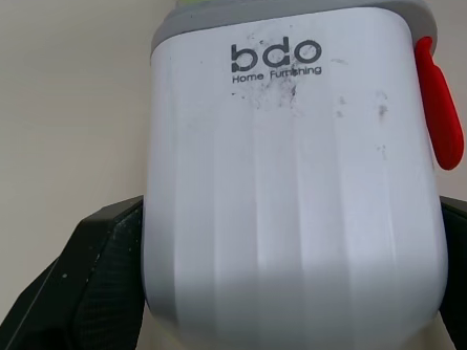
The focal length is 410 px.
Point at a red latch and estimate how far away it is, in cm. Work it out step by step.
Location: (442, 117)
Edges: (421, 40), (455, 166)
Size in the image = √((455 - 421)² + (166 - 40)²) = 131 px
Physical size ≈ 3.0 cm
Distance = focal length × physical size / size in the image = 410 × 3.0 / 131 = 9.4 cm
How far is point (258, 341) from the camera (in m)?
0.070
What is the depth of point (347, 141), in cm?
7.5
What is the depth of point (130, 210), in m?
0.082
